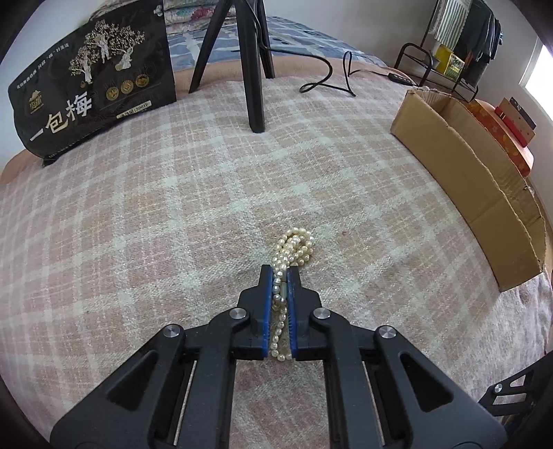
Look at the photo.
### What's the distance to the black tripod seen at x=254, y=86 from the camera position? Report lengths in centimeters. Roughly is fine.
The black tripod seen at x=254, y=86 sits about 18 cm away.

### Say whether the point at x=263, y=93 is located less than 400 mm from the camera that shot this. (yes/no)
Yes.

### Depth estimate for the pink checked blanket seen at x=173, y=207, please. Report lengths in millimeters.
The pink checked blanket seen at x=173, y=207 sits about 142 mm away.

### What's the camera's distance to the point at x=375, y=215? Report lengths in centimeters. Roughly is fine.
That's 16 cm.

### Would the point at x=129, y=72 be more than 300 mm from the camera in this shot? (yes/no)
No.

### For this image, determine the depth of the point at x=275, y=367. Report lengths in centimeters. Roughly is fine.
Approximately 10 cm.

